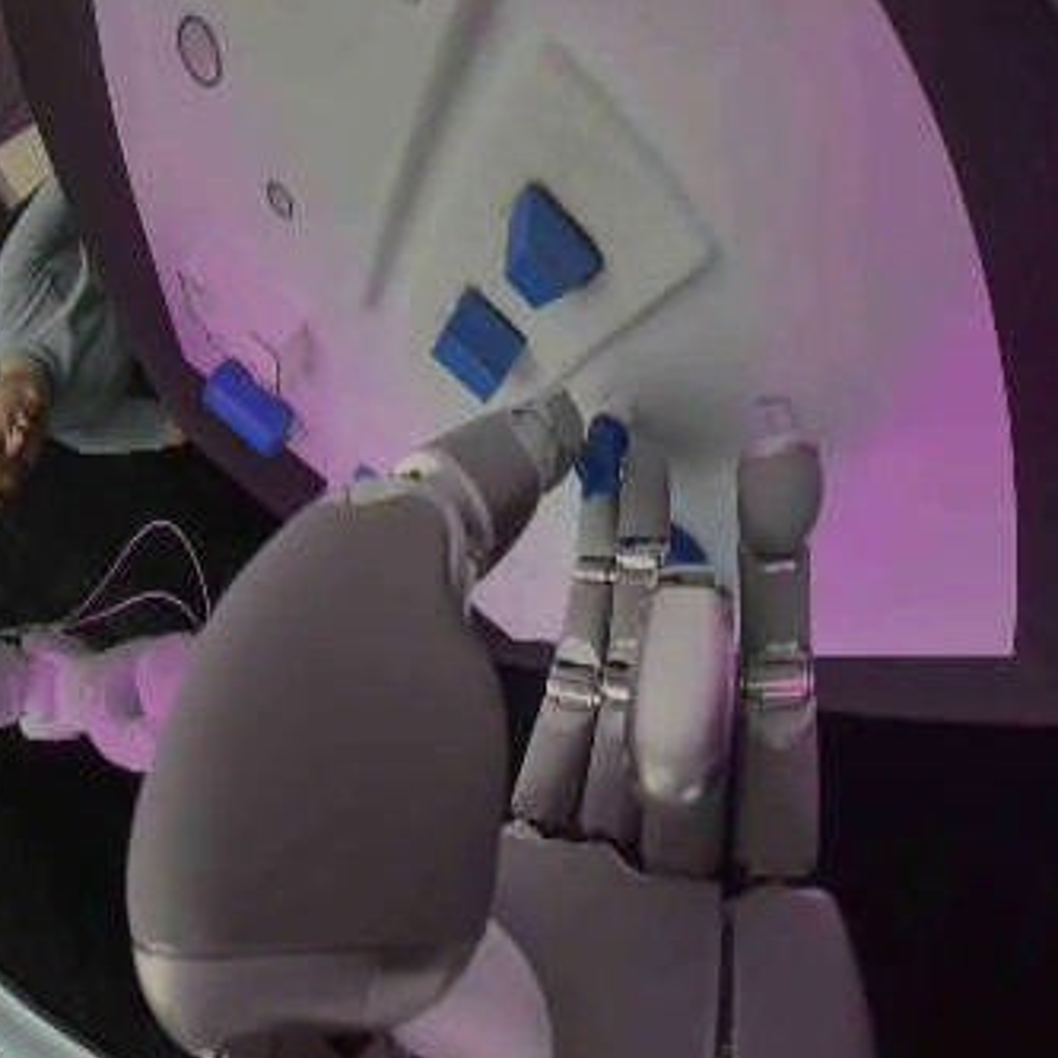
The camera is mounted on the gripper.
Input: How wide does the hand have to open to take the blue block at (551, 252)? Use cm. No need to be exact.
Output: 2 cm
